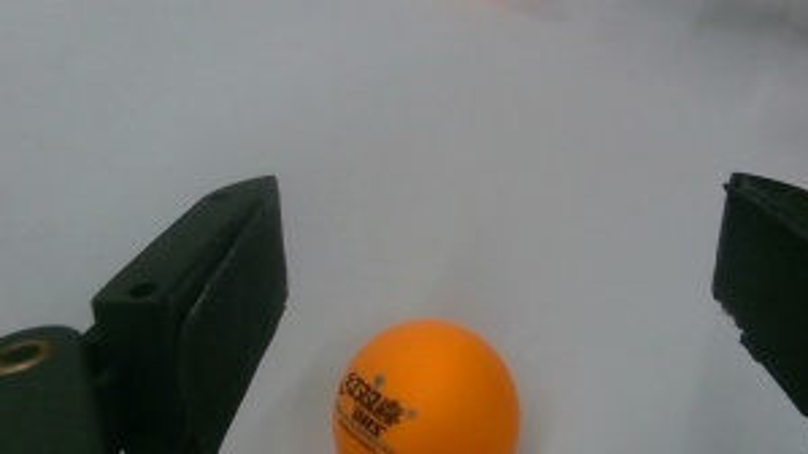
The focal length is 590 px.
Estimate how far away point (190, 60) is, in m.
0.24
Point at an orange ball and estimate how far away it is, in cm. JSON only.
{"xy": [425, 414], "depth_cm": 10.9}
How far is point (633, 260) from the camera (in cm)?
19.7
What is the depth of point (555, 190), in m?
0.22
